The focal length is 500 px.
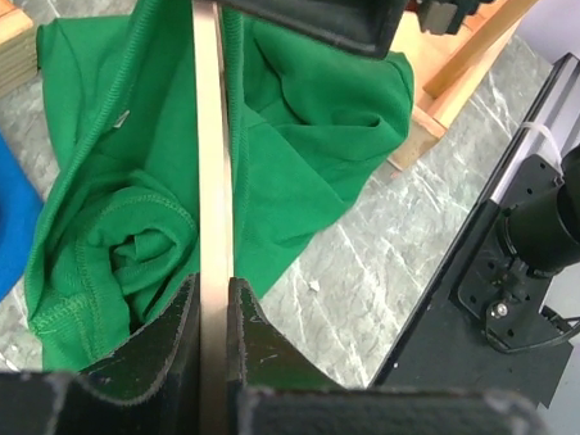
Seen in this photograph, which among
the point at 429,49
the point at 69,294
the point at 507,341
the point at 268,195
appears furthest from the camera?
the point at 429,49

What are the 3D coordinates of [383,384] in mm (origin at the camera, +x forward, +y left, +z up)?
(363, -66, -119)

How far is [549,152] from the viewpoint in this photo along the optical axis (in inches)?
21.05

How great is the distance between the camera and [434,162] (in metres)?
0.47

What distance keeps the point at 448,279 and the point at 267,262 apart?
165 millimetres

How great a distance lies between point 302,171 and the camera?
0.37 meters

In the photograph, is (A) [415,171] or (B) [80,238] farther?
(A) [415,171]

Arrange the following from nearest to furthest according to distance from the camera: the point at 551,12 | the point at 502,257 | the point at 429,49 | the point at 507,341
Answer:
the point at 507,341
the point at 502,257
the point at 429,49
the point at 551,12

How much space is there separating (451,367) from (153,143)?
0.28m

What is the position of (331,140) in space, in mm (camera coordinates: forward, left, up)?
(374, -30, 56)

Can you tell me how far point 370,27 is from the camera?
0.14m

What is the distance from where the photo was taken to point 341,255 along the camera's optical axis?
39.3cm

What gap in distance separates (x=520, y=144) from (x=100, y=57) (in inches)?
15.94

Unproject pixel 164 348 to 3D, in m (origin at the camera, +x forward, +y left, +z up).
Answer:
(0.089, 0.023, -0.024)

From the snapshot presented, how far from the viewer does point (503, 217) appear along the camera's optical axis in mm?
457

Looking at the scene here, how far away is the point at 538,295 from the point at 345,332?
0.604ft

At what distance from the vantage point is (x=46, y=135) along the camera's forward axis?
13.25 inches

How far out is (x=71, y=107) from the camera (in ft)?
1.07

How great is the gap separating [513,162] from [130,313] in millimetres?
398

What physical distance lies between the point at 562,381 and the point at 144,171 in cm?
37.1

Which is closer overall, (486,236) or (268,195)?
(268,195)

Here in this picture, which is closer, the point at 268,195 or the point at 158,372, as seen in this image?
the point at 158,372

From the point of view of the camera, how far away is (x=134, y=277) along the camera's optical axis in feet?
0.89
